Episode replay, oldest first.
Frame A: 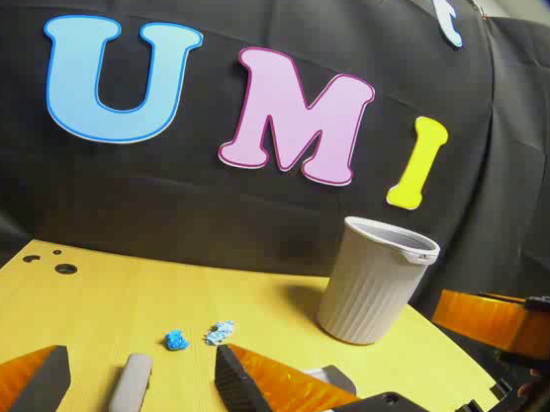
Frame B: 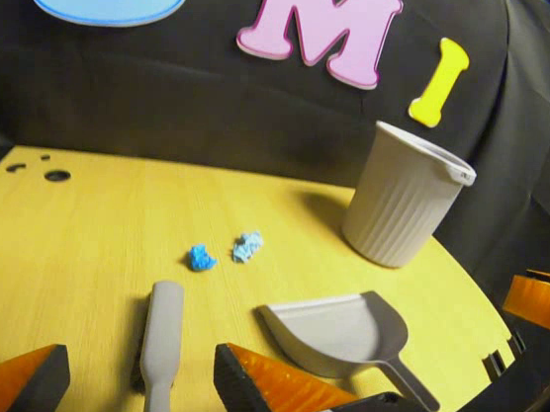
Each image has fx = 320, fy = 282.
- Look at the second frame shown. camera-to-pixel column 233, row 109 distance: 61 cm
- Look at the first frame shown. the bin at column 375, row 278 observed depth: 55 cm
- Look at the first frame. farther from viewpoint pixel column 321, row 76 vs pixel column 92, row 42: pixel column 321, row 76
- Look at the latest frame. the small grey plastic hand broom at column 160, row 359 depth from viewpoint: 21 cm
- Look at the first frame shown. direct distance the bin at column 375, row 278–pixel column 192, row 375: 36 cm
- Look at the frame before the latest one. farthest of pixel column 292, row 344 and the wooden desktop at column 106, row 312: pixel column 292, row 344
